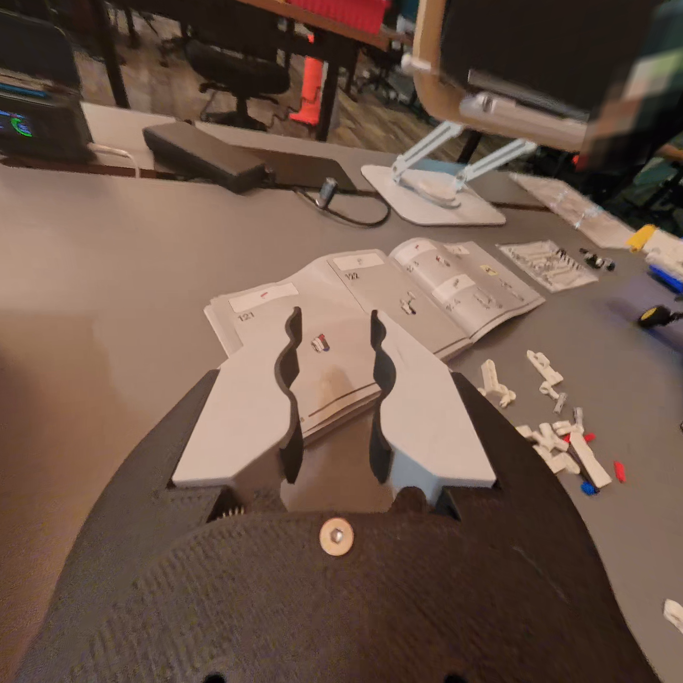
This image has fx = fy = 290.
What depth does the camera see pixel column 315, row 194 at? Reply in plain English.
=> Pixel column 315, row 194 lies at roughly 37.6 centimetres from the camera.
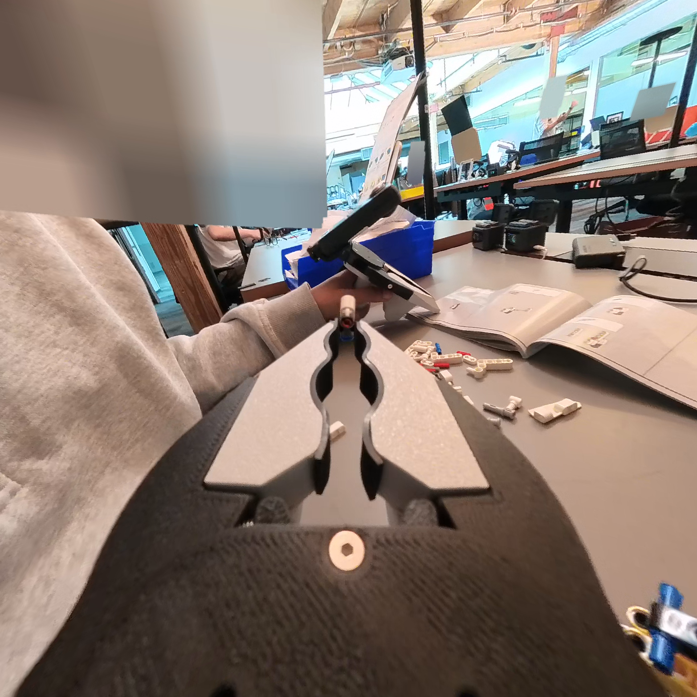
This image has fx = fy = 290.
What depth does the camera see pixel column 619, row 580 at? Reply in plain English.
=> Pixel column 619, row 580 lies at roughly 13.3 centimetres from the camera.
